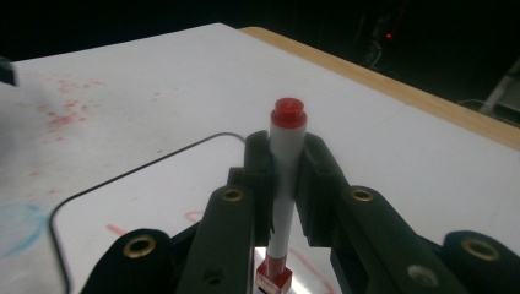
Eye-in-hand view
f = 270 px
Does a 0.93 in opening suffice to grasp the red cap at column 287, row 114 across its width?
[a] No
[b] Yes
b
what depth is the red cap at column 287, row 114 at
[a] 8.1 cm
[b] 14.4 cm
a
